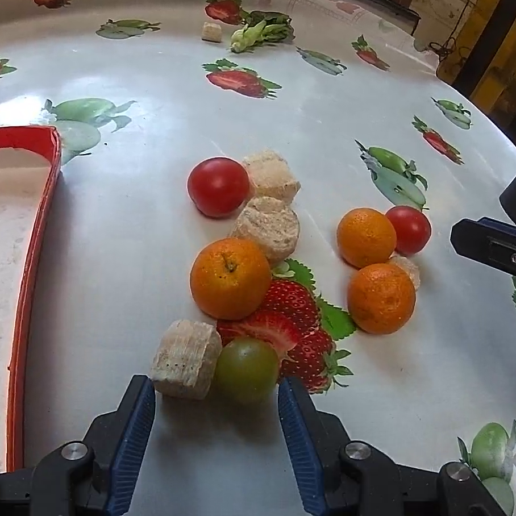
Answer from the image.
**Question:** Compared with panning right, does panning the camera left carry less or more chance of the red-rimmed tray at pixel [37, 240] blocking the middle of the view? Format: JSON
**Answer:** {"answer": "more"}

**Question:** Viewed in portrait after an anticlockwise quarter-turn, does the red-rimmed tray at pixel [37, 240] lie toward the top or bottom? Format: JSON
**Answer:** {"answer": "bottom"}

